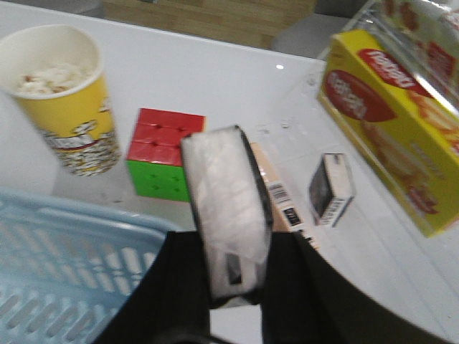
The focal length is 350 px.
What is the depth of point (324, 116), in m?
0.418
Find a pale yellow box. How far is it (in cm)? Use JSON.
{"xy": [405, 134], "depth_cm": 31.4}
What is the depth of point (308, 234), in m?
0.389
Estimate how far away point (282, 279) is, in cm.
8.8
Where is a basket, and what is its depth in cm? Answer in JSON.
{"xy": [75, 257], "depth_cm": 32.9}
